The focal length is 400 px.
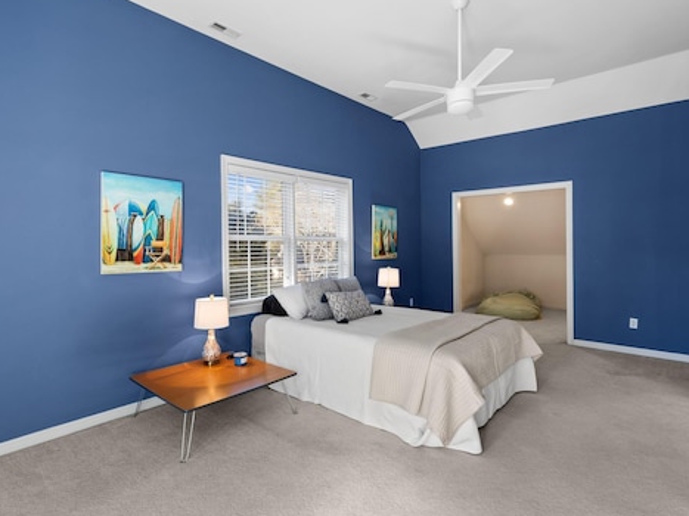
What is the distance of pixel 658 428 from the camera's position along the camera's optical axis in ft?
9.81

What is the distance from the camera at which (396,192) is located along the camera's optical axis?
19.5 feet

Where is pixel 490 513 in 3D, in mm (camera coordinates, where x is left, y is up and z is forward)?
(-705, -1247, 2043)

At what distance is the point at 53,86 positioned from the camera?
258 cm

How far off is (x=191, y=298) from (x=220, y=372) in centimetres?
78

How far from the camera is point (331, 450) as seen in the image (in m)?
2.61

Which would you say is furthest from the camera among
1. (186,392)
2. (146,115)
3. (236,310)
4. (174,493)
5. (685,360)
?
(685,360)

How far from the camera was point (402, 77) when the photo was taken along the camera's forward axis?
4461mm

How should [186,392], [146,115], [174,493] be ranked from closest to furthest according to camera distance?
[174,493], [186,392], [146,115]

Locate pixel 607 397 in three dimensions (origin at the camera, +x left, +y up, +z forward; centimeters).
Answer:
(-222, -117, 355)

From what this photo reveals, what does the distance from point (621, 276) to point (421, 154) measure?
3.24 meters

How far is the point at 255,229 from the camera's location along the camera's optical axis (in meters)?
4.04

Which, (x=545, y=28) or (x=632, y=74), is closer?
(x=545, y=28)

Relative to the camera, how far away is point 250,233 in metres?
3.98

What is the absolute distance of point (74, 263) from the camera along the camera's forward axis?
107 inches

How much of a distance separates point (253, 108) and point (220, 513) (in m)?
3.39

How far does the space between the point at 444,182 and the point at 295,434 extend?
4.65 m

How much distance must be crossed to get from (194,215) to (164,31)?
5.19ft

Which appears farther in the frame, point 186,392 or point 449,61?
point 449,61

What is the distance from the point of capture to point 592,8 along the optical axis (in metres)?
3.22

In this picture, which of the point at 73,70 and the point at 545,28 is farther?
the point at 545,28

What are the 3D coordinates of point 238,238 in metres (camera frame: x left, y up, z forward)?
(1.06, 0.21, 3.85)

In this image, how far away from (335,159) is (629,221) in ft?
11.8
